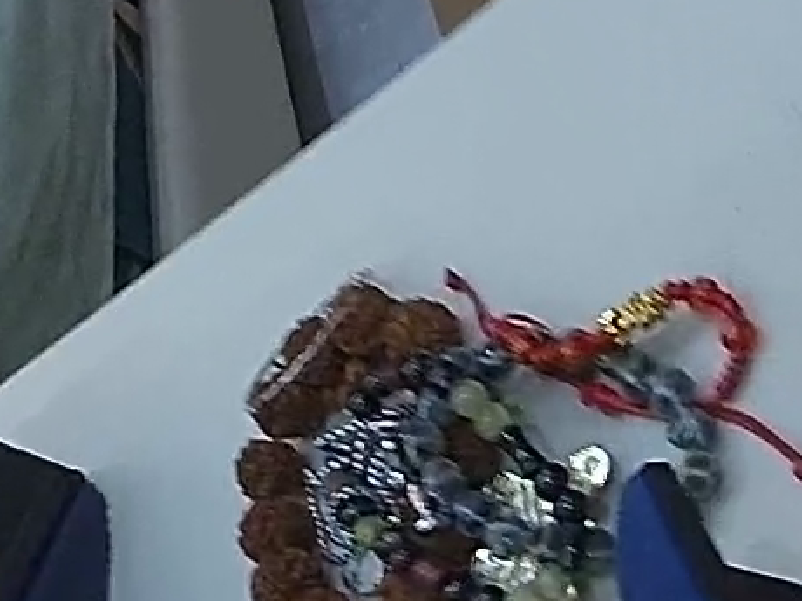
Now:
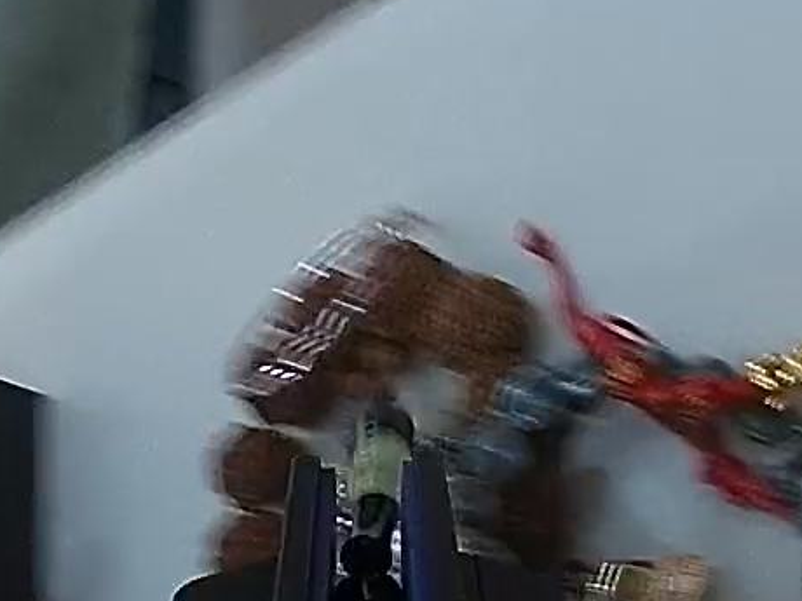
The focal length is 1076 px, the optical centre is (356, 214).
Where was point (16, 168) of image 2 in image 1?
[21, 322]
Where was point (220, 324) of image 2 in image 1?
[226, 383]
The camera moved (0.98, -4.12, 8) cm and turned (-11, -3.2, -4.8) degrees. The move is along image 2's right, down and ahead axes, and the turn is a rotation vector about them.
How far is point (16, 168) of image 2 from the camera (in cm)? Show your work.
Same point in image 1: (21, 322)
Lens distortion: too large to triangulate
Depth ~ 49.2 cm
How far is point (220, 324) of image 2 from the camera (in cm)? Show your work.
Same point in image 1: (226, 383)
Lens distortion: small
Corrected for the turn = (226, 383) rotated by (11, 3.2, 4.8) degrees = (283, 166)
Disparity in y = 166 - 324 = -158 px
Pixels from centre = 166 - 214 = -48 px
Depth = (focal length * move down - pixels from centre * move ahead) / disparity = (1076 * (-4.12) - (-48) * 8) / (-158) = (-4433.12 - (-384)) / (-158) = -4049.12 / (-158) = 25.6 cm
